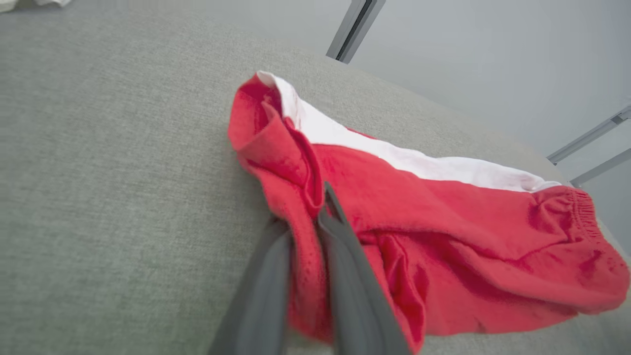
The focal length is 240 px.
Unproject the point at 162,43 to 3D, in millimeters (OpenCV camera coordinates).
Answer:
(-126, -104, 195)

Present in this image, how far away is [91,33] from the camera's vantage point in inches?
6.74

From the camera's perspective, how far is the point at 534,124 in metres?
0.855

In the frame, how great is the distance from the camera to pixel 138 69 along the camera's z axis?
16.6cm

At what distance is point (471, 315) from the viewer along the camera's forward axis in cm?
14.8

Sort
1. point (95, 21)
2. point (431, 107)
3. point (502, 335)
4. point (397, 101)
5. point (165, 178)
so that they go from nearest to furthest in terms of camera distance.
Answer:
point (165, 178) → point (502, 335) → point (95, 21) → point (397, 101) → point (431, 107)

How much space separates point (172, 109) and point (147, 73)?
39 mm

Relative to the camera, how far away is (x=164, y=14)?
22.8 centimetres

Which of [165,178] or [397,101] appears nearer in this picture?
[165,178]

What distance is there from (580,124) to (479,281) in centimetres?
117.1

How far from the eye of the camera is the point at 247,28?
0.275 meters

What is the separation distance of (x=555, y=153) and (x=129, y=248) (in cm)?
141.6

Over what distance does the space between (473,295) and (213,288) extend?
155mm

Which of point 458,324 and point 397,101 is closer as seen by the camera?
point 458,324

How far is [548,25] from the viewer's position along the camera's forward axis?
1.915 ft

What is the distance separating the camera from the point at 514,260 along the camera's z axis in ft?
0.551

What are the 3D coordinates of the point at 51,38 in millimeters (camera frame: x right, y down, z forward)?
(-181, -90, 153)

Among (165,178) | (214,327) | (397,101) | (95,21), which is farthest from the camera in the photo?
(397,101)

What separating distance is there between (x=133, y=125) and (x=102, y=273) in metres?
0.083

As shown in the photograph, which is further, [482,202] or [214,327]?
[482,202]

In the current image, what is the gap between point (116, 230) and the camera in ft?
0.346

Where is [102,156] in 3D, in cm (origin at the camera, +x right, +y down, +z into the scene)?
(-11.0, -0.7, 12.1)

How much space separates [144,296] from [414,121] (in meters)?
0.291
